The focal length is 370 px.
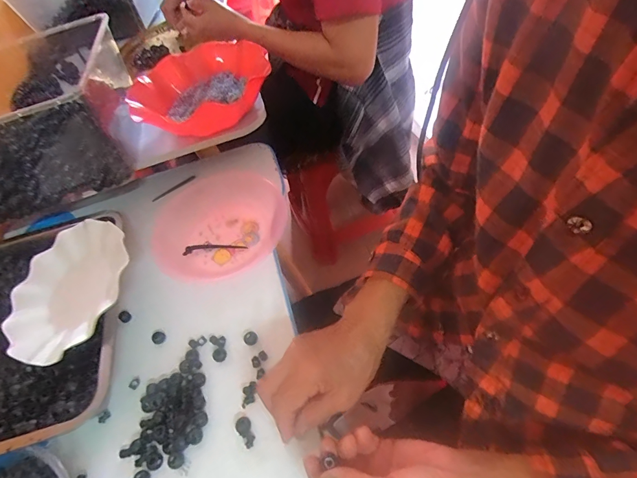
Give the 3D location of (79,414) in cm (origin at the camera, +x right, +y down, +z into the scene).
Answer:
(-24.0, 17.6, 36.8)

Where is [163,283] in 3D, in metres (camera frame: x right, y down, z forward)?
(-0.215, 0.061, 0.507)

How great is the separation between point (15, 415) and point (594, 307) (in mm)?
541

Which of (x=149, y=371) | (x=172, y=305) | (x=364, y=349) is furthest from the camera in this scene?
(x=172, y=305)

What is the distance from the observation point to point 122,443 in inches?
15.36

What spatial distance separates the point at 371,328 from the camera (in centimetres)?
35.2

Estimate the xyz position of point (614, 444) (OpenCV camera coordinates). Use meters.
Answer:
(0.243, 0.169, 0.301)

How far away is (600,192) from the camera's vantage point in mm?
191

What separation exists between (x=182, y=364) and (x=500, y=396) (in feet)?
1.104

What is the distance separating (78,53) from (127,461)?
3.049ft

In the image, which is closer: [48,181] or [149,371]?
[149,371]

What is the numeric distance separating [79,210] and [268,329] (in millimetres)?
418

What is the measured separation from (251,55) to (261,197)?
0.823 feet

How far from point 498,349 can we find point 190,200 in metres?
0.467

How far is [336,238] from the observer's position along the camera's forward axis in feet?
3.816

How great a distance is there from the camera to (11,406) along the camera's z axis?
0.396m

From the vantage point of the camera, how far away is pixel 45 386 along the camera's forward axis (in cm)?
40.3

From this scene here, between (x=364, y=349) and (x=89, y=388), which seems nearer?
(x=364, y=349)

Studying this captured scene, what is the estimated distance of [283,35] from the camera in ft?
2.169

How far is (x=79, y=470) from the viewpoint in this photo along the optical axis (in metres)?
0.381

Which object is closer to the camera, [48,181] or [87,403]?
[87,403]

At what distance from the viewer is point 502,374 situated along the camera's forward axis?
1.083 ft

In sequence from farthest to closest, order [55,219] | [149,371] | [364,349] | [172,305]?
[55,219] > [172,305] > [149,371] > [364,349]
